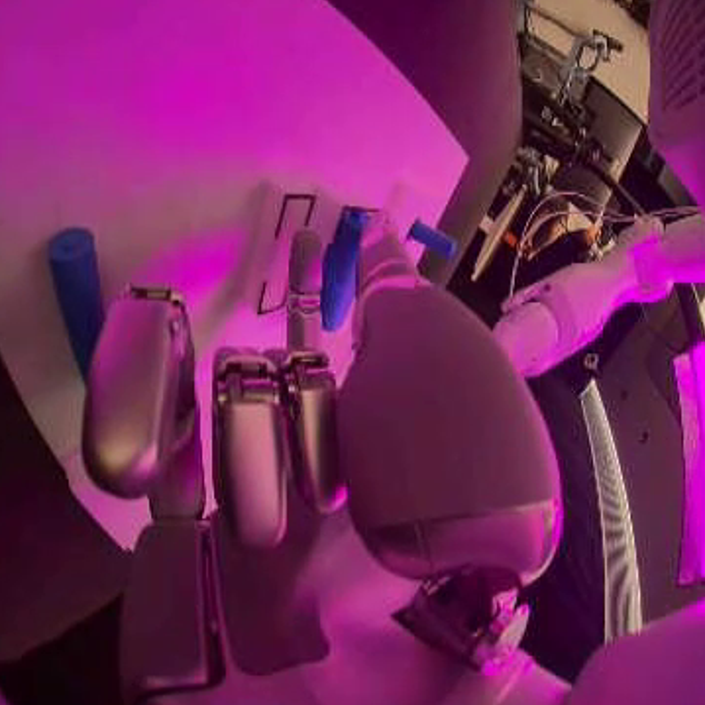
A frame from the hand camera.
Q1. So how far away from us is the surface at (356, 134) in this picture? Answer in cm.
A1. 12.3 centimetres

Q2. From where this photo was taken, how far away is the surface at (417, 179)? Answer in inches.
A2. 8.1 inches

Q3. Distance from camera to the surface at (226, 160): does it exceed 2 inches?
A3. yes

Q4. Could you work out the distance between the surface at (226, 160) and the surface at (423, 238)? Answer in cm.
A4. 19.3 centimetres

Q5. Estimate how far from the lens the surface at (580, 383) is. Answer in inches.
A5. 90.0 inches

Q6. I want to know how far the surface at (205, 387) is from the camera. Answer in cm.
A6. 14.5 centimetres

